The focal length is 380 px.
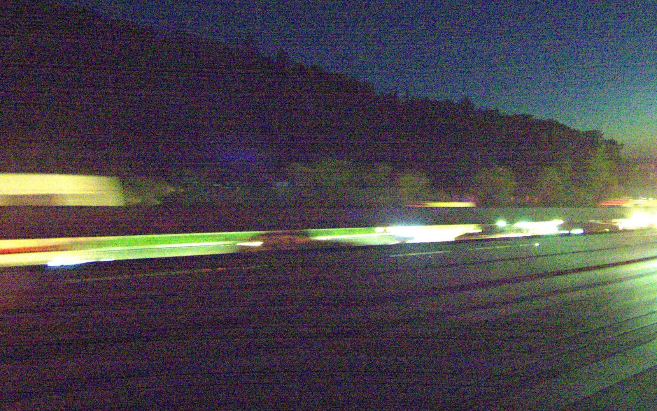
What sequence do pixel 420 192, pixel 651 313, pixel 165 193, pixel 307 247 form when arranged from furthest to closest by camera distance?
pixel 420 192
pixel 165 193
pixel 651 313
pixel 307 247

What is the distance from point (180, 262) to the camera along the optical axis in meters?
2.24

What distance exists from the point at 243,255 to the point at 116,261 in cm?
72

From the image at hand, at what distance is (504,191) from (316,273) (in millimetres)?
42737

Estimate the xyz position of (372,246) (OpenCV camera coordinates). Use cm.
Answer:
(35, 31, 301)

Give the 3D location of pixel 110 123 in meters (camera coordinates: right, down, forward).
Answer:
(-41.70, -15.00, 73.36)

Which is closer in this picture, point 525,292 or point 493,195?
point 525,292

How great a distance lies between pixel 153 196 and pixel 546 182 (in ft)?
141

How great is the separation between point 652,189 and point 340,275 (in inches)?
3648

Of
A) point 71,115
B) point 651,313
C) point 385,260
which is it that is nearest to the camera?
point 385,260

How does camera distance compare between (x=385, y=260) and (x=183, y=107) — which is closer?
(x=385, y=260)

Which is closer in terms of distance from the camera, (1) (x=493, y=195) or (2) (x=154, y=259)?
(2) (x=154, y=259)

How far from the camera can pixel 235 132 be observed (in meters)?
79.7

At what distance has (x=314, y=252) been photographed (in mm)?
2668

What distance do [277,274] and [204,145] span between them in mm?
80880

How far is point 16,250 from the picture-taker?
1.96m

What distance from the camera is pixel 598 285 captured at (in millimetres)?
4607

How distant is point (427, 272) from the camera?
3.21m

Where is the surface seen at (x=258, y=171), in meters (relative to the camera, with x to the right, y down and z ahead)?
(-12.90, -6.01, 70.92)

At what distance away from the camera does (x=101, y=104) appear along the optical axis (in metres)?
72.2

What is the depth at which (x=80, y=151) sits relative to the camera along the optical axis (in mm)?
69873

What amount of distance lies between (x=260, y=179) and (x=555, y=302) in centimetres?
6728

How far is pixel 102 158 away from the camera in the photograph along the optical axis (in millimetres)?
71277
